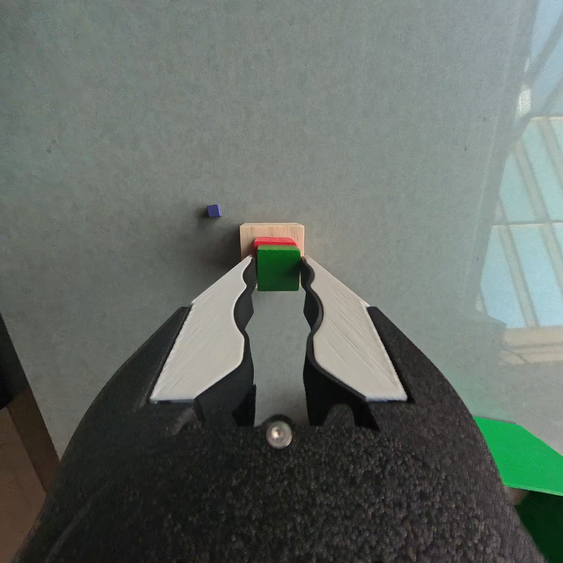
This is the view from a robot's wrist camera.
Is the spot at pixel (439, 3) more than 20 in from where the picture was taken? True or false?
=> False
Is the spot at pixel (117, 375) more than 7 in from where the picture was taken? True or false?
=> False
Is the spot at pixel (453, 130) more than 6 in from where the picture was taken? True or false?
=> True
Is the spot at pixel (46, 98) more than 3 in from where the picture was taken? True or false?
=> True
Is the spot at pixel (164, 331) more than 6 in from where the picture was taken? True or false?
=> False
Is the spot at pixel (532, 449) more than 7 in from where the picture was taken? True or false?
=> True
